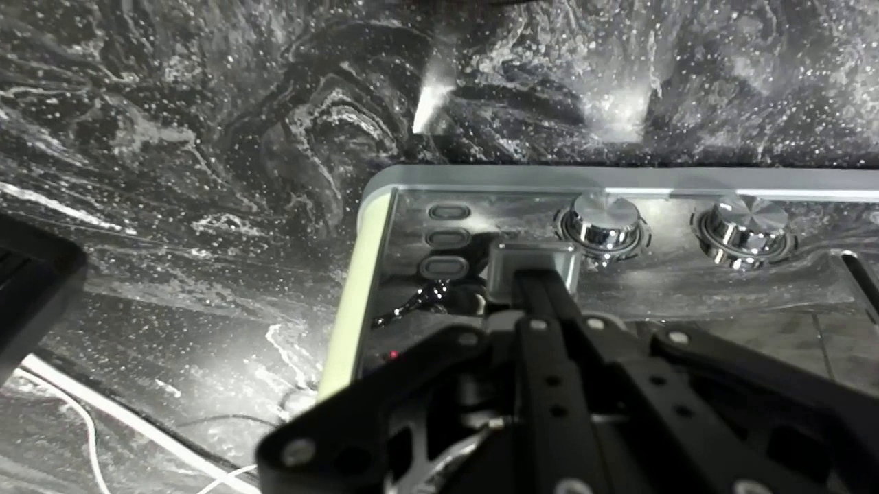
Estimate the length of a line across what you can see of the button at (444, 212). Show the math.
Actual size ≈ 1.8 cm
Edges: (428, 212), (470, 212)
Apparent size = 470 − 428 = 42 px
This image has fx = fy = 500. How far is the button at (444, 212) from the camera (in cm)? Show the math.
Depth = focal length × actual size ÷ apparent size = 500 × 1.8 ÷ 42 = 21.4 cm
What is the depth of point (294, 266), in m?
0.30
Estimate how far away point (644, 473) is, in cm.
8.3
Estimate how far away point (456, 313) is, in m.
0.18
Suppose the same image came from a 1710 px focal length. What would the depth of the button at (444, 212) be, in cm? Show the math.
Depth = focal length × actual size ÷ apparent size = 1710 × 1.8 ÷ 42 = 73.3 cm
